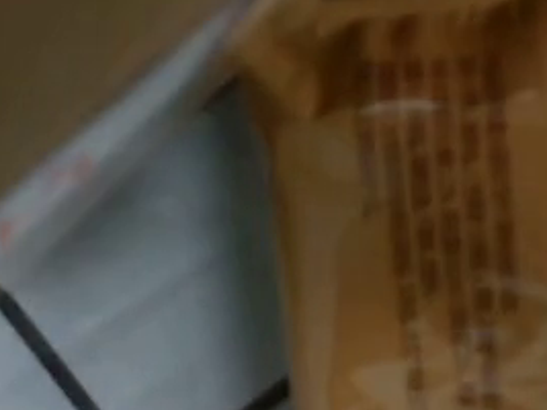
pixel 322,105 distance from lens (centimeters):
13.7
camera range to pixel 300,386 (centimeters):
14.5
pixel 205,351 distance from viewpoint (centimeters):
17.0
depth to pixel 480,355 (centimeters):
13.9
